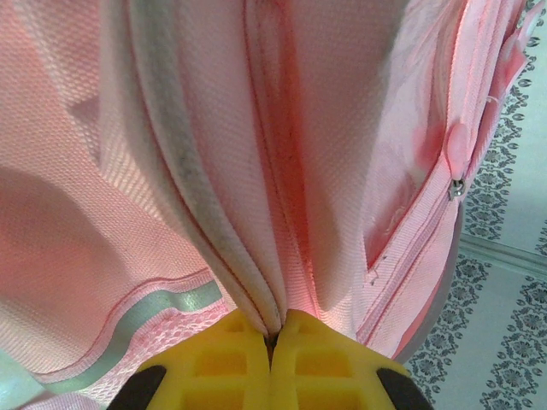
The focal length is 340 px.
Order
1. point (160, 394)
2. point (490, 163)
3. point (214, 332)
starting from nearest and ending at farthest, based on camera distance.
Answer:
point (160, 394) < point (214, 332) < point (490, 163)

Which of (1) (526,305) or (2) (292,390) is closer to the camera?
(2) (292,390)

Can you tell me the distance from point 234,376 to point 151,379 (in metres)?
0.015

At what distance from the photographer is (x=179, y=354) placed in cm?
6.8

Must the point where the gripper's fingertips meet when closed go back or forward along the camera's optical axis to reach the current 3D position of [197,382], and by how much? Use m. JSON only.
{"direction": "back", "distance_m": 0.034}

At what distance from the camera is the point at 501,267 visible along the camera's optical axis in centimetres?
73.7

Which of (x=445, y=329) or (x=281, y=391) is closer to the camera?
(x=281, y=391)

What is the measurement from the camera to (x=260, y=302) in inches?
3.27

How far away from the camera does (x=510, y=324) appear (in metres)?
0.669

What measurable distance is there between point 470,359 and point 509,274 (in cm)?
20.7

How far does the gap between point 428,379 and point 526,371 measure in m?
0.169

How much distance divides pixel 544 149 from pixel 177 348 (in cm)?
63.7

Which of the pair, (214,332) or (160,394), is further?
(214,332)

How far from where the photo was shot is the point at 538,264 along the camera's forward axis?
693mm

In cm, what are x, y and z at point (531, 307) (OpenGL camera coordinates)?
(53.3, -20.1, -67.2)

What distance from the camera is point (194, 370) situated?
0.065 m

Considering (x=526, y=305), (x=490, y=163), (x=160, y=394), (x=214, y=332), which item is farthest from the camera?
(x=526, y=305)

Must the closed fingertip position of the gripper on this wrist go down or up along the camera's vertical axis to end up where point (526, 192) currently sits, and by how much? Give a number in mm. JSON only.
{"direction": "up", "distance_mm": 61}

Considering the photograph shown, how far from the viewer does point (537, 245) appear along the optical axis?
0.678 meters

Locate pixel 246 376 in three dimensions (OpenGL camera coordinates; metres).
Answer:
(-0.004, -0.031, -0.061)

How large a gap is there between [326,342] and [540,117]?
0.576 metres

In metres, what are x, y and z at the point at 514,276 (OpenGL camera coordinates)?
(0.531, -0.148, -0.717)

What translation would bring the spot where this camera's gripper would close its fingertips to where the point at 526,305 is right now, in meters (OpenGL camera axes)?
(0.525, -0.164, -0.583)

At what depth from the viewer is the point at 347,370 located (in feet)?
0.215

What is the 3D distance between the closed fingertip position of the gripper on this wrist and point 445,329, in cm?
75.7

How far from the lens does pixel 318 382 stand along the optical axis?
6.0cm
